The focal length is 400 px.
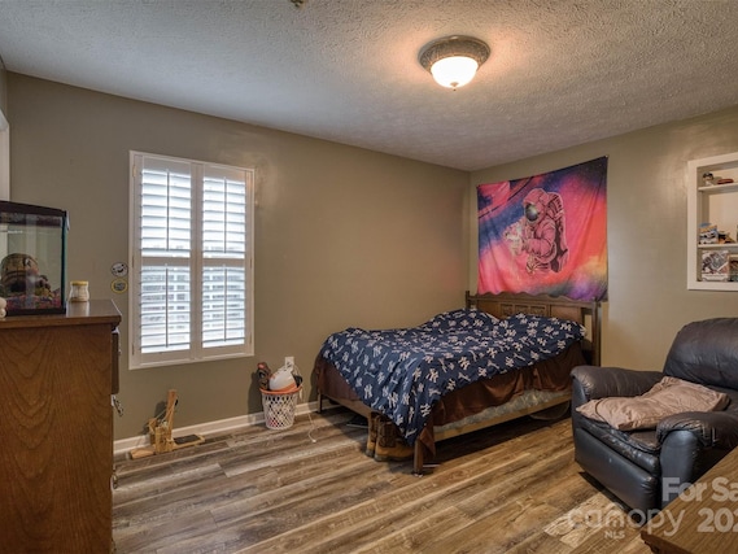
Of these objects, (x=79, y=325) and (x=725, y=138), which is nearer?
(x=79, y=325)

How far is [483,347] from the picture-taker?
3061mm

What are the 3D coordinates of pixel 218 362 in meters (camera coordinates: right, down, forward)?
(-1.22, 0.70, 3.29)

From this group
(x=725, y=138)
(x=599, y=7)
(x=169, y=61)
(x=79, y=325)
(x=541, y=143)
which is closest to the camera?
(x=79, y=325)

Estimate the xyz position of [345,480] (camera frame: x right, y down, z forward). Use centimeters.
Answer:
(-14, 126, 249)

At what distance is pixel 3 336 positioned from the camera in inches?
45.9

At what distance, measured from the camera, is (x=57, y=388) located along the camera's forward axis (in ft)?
4.01

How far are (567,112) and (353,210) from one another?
2027 mm

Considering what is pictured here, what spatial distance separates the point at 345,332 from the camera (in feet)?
12.0

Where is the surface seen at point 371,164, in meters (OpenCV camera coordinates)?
(0.03, -1.16, 4.10)

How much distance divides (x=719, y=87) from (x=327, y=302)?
132 inches

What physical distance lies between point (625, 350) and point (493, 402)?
1.51 metres

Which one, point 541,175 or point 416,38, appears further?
point 541,175

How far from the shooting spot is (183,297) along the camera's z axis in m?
3.12

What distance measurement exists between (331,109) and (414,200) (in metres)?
1.62

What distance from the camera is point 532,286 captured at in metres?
4.16

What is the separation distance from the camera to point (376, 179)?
13.6ft

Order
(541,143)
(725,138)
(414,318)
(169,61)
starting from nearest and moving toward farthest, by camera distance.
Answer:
(169,61), (725,138), (541,143), (414,318)

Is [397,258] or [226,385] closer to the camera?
[226,385]

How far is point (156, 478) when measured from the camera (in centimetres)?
256

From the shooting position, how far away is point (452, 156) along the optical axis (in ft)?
13.9

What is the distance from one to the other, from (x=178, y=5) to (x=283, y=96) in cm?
100

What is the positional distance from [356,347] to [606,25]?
2.60m
